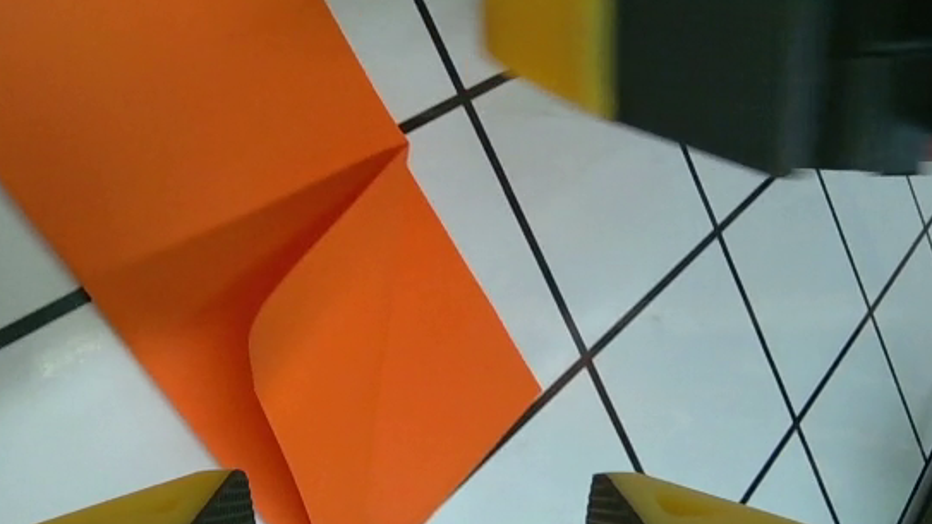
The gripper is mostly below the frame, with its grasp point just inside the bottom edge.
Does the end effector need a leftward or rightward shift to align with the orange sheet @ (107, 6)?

left

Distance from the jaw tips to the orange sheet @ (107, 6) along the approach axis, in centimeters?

10.3 centimeters

